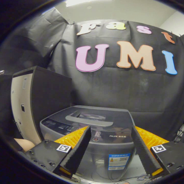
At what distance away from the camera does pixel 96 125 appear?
10.97 inches

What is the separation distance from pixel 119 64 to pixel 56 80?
0.45 m

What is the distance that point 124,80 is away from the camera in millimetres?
587

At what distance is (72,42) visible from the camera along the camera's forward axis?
743 millimetres

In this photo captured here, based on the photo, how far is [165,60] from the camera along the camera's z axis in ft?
1.63

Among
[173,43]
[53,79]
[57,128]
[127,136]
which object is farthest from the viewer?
[173,43]

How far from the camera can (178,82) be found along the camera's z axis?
0.45 metres

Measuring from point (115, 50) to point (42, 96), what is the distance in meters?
0.63

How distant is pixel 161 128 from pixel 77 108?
2.490ft

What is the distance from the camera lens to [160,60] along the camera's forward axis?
50.8 cm

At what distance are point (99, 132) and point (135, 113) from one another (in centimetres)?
44.6

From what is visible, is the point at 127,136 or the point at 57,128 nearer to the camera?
the point at 127,136

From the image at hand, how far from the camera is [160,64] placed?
0.51 metres

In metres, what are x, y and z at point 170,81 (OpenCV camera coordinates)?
(0.660, -0.120, 0.483)

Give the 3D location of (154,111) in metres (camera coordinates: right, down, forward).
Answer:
(0.487, 0.179, 0.517)

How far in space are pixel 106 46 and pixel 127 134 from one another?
2.395 feet

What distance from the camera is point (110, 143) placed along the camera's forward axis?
0.576 feet

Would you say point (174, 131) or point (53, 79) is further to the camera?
point (174, 131)

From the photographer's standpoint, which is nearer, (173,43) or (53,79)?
(53,79)

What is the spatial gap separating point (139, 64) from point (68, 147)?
0.70 m

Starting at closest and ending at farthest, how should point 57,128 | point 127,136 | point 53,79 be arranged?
point 127,136
point 57,128
point 53,79

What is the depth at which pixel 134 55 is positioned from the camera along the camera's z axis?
546mm

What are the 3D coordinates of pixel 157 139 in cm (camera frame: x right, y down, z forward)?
(8.0, 7.3, 6.7)
